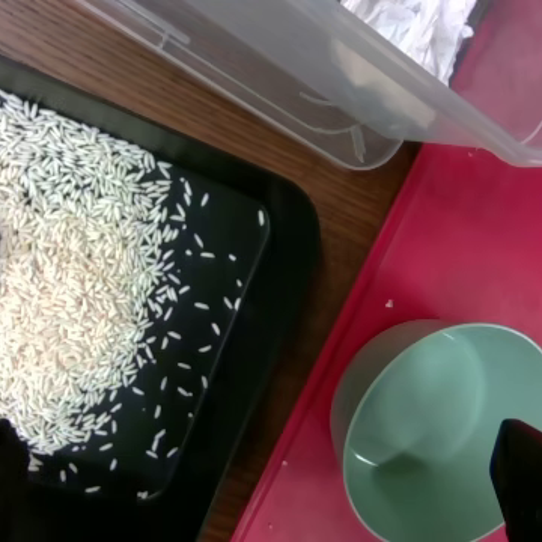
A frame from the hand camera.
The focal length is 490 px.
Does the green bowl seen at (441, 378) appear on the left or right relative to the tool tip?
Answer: right
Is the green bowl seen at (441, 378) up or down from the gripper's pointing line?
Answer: down
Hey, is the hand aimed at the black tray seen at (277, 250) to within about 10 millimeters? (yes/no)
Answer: no
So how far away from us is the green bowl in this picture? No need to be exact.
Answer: 275 millimeters
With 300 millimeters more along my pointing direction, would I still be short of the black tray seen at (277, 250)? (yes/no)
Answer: no
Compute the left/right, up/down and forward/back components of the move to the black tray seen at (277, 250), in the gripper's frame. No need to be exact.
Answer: right 9 millimeters, down 20 millimeters, forward 142 millimeters
